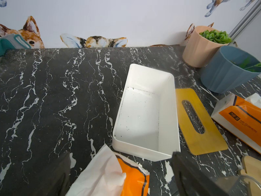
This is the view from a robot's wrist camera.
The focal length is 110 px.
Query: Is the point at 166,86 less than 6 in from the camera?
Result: No
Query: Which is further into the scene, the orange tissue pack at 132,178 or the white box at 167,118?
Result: The white box is further.
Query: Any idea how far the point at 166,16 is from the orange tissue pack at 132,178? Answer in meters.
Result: They're about 0.593 m apart.
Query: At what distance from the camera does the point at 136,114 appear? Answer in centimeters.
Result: I'd estimate 33.5 cm.
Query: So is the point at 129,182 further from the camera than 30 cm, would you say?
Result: No
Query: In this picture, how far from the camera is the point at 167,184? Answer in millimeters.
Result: Approximately 257 mm.
